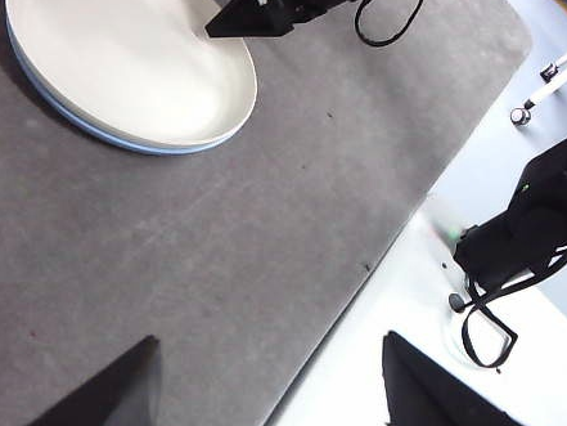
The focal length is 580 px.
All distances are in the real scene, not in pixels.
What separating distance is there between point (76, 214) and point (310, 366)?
0.672 feet

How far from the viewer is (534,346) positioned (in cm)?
59.2

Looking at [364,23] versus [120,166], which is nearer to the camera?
[120,166]

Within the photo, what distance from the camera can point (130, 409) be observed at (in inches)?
3.93

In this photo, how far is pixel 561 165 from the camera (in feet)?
1.600

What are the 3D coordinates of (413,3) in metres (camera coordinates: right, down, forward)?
(0.173, -0.280, 0.784)

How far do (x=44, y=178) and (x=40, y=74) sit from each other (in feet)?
0.240

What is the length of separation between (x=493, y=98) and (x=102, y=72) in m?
0.533

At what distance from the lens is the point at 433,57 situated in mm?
750

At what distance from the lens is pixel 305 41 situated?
2.041 feet

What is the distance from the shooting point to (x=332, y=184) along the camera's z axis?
1.794 feet

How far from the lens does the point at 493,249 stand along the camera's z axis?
54.8 centimetres

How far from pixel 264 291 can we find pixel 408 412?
35.3 cm

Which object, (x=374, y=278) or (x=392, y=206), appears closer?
(x=374, y=278)

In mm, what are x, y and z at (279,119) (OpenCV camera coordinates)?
(-4, -89, 549)

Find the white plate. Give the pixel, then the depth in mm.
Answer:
(124,36), 485 mm

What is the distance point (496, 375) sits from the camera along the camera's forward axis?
21.50 inches

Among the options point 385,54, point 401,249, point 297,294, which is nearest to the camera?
point 297,294
